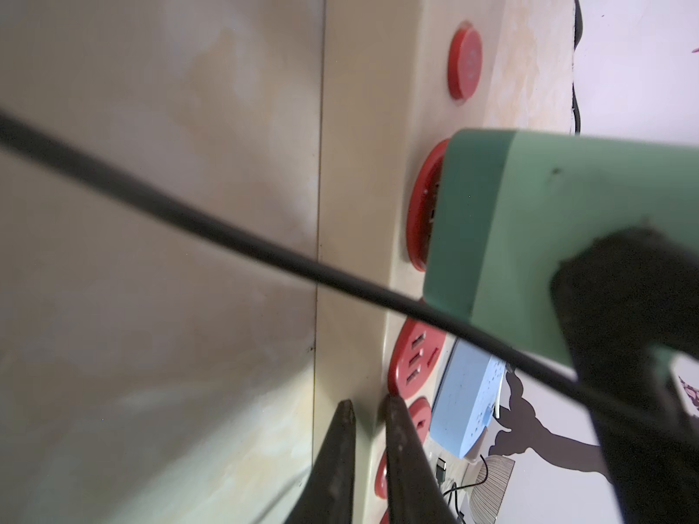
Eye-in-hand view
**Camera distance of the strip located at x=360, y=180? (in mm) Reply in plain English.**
The camera is 76 mm from the strip located at x=360, y=180.

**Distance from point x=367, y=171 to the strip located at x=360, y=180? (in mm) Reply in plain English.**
About 3 mm.

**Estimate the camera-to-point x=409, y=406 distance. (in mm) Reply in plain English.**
It's 113 mm away.

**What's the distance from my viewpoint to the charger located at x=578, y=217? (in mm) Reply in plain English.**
Depth: 51 mm.

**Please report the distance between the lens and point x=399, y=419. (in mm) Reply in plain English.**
I'd estimate 81 mm.

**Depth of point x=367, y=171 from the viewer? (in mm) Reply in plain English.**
I'd estimate 75 mm.

